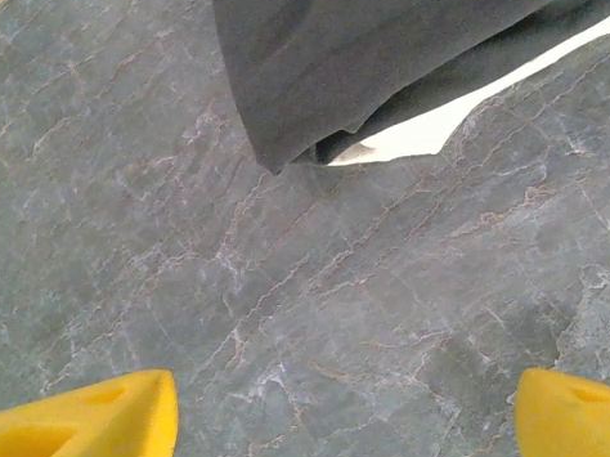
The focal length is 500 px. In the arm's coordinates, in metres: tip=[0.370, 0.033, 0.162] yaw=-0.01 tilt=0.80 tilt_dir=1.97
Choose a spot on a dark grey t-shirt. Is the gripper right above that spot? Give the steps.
Dark grey t-shirt: pixel (442, 1)
Where the gripper would land: (469, 360)
Error right in the picture ≈ 0.008 m (as if seen from straight overhead; perspective puts the point's pixel left of the landing spot)
Error up in the picture ≈ 0.145 m
Picture right, in the arm's axes = (cos(yaw), sin(yaw)) = (cos(-0.01), sin(-0.01)) = (1.000, -0.010)
Picture up, in the arm's axes = (-sin(yaw), cos(yaw)) = (0.010, 1.000)
Move = error right × picture right + error up × picture up = 0.008 × (1.000, -0.010) + 0.145 × (0.010, 1.000) = (0.009, 0.145) m
New position = tip + move = (0.370, 0.033) + (0.009, 0.145) = (0.379, 0.178) m
Length of the move = √(0.009² + 0.145²) = 0.145 m
Lined up (within 0.02 m)? 0.145 ≥ 0.02, so no
